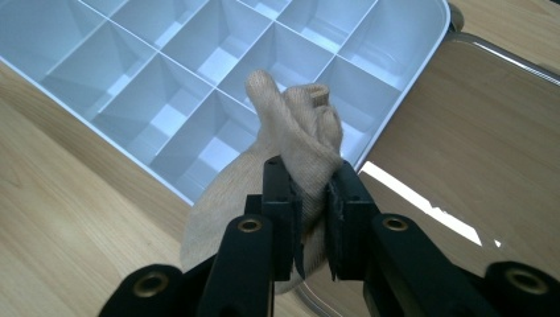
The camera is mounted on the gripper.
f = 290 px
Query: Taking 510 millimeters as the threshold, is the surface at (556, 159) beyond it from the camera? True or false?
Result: false
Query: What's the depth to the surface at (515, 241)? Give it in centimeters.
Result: Roughly 23.5 centimeters from the viewpoint.
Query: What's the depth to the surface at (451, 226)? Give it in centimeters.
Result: Somewhere near 24.1 centimeters.
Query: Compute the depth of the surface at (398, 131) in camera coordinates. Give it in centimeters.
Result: Close to 26.7 centimeters.
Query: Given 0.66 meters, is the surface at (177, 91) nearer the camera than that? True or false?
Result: true
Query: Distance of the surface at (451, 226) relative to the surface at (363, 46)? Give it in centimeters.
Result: I get 18.6 centimeters.
